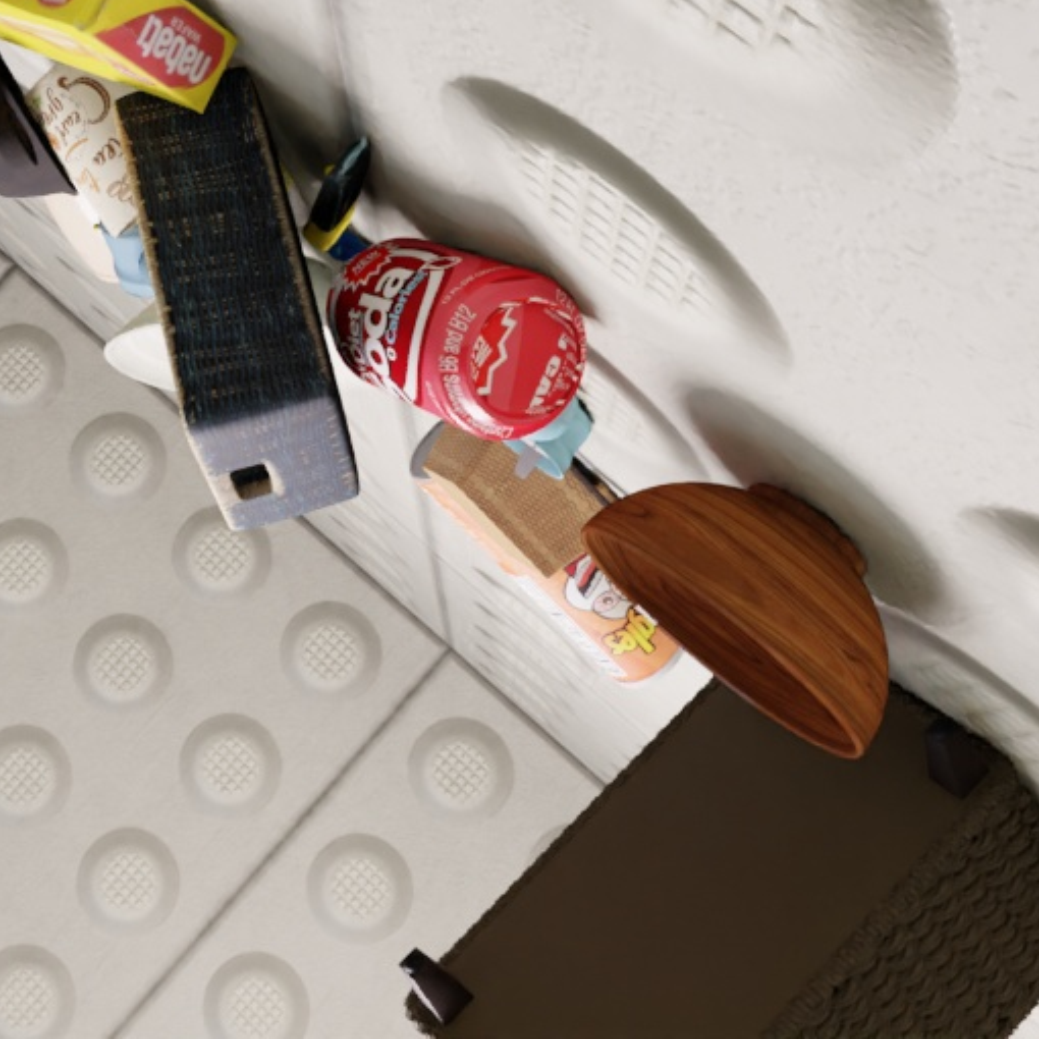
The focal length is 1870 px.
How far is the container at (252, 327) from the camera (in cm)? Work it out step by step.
Edges: (173, 102), (278, 523)
Actual size across the line of sight: about 21.3 cm
Size in pixels = sqrt((278 - 173)^2 + (523 - 102)^2) = 434 px
Depth = focal length * actual size / size in pixels = 1870 * 21.3 / 434 = 91.8 cm
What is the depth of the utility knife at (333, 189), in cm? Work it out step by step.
Edges: (357, 138), (352, 256)
Actual size across the line of sight: about 5.7 cm
Size in pixels = sqrt((357 - 352)^2 + (256 - 138)^2) = 118 px
Depth = focal length * actual size / size in pixels = 1870 * 5.7 / 118 = 90.3 cm
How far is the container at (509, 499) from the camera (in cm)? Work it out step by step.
Edges: (437, 426), (585, 555)
Actual size across the line of sight: about 11.4 cm
Size in pixels = sqrt((585 - 437)^2 + (555 - 426)^2) = 196 px
Depth = focal length * actual size / size in pixels = 1870 * 11.4 / 196 = 108.8 cm
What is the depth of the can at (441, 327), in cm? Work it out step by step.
Edges: (330, 293), (583, 379)
Actual size across the line of sight: about 12.1 cm
Size in pixels = sqrt((583 - 330)^2 + (379 - 293)^2) = 267 px
Depth = focal length * actual size / size in pixels = 1870 * 12.1 / 267 = 84.7 cm
